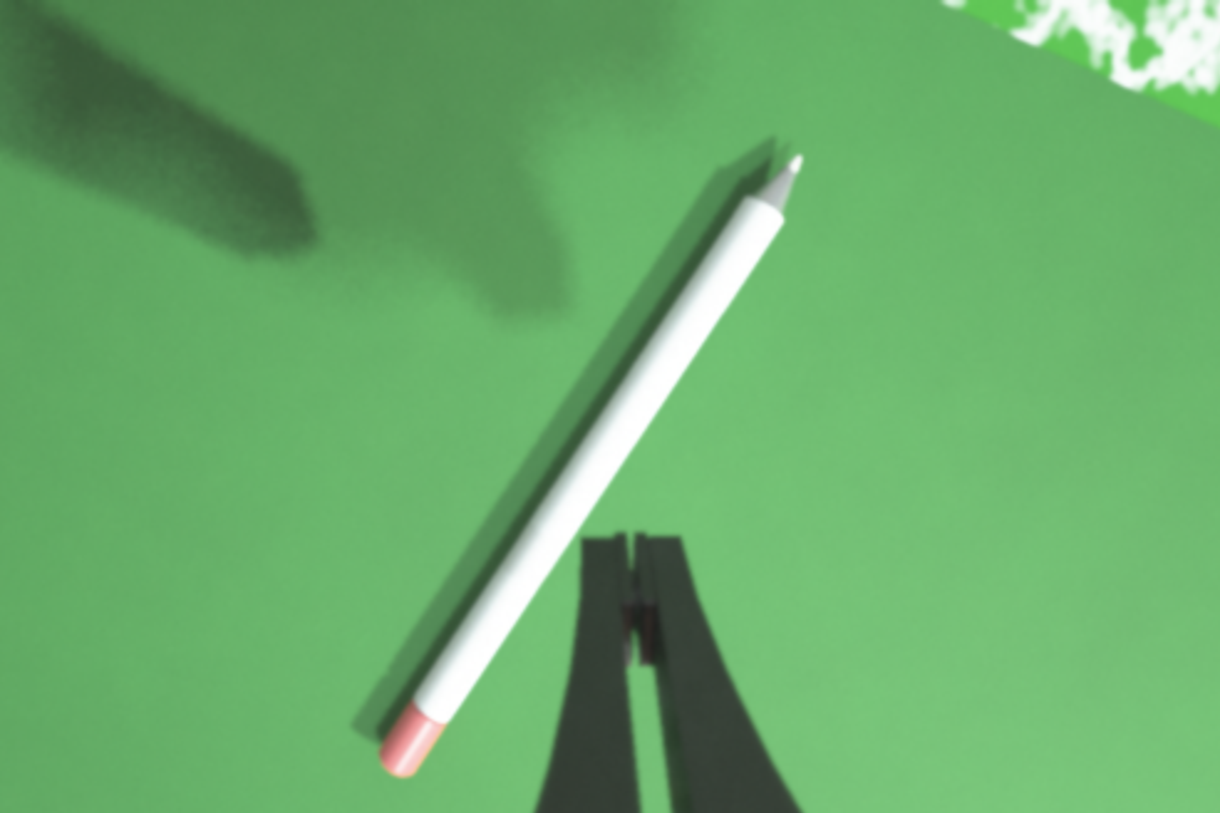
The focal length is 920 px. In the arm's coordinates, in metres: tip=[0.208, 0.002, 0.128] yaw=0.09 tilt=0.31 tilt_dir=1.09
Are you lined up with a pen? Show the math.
Pen: at (588, 472)
Spot straight below the gripper: (567, 475)
Gap right in the image ≈ 0.004 m
Gap up in the image ≈ 0.002 m
Image right, in the arm's axes = (cos(yaw), sin(yaw)) = (cos(0.09), sin(0.09)) = (0.996, 0.090)
Image up, in the arm's axes = (-sin(yaw), cos(yaw)) = (-0.090, 0.996)
Move = gap right * image right + gap up * image up = 0.004 * (0.996, 0.090) + 0.002 * (-0.090, 0.996) = (0.004, 0.002) m
Goal = tip + move = (0.208, 0.002) + (0.004, 0.002) = (0.212, 0.004) m
Distance to move = sqrt(0.004^2 + 0.002^2) = 0.004 m
Lined up (within 0.02 m)? 0.004 < 0.02, so yes
